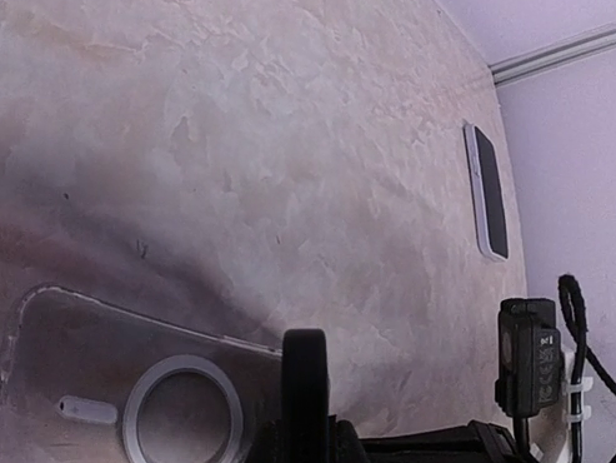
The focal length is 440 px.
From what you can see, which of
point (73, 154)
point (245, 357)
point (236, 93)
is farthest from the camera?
point (236, 93)

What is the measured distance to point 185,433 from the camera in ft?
0.517

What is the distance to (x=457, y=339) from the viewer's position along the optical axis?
35.6 cm

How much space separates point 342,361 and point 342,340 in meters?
0.011

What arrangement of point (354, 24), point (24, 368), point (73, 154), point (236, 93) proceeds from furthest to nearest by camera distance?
point (354, 24)
point (236, 93)
point (73, 154)
point (24, 368)

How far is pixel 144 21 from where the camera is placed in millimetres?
177

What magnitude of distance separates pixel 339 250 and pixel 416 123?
179 millimetres

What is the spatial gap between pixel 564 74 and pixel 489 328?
0.502 m

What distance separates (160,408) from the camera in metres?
0.153

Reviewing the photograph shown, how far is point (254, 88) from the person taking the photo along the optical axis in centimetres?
22.5

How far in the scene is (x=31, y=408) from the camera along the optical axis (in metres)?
0.116

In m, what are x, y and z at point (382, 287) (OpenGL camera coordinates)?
(0.048, -0.036, -0.281)

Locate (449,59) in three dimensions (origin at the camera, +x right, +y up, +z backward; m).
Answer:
(0.175, 0.210, -0.497)

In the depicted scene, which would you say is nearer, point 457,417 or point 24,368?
point 24,368

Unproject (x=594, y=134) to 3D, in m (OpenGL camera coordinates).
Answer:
(0.458, 0.151, -0.592)

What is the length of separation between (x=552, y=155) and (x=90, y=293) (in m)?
0.701

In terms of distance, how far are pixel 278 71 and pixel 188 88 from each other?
0.069 meters

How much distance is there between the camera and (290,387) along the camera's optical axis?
0.258 ft

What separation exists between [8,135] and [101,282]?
0.063m

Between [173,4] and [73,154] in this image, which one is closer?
[73,154]

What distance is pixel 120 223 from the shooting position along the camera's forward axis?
6.14 inches

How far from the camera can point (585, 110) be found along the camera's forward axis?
1.996 feet
